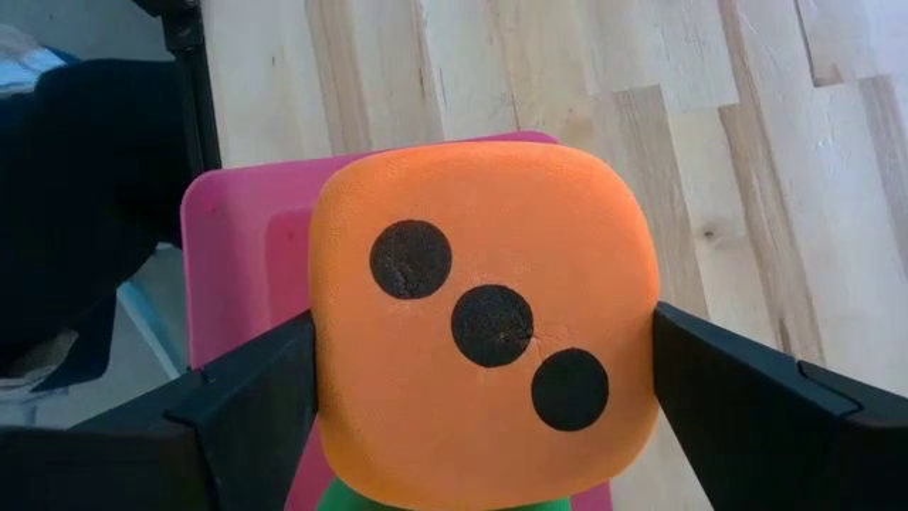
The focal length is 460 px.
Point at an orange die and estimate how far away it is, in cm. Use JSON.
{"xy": [483, 355], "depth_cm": 9.4}
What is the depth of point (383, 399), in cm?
9.3
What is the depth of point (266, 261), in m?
0.280
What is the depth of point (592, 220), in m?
0.094
